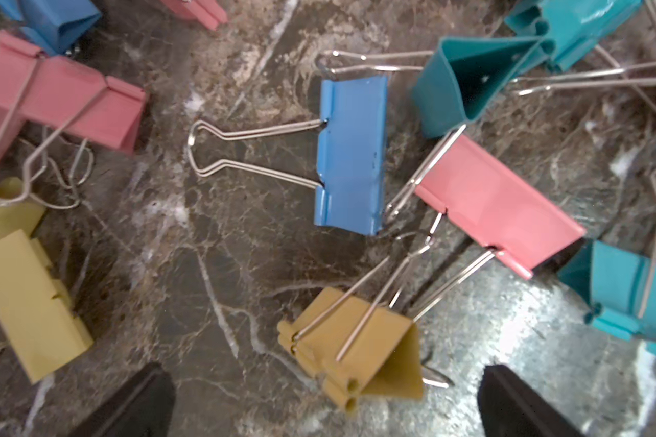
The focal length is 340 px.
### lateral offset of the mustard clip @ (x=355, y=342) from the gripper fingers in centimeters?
1.0 right

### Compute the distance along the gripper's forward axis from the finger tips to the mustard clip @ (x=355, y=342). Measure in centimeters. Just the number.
1.7

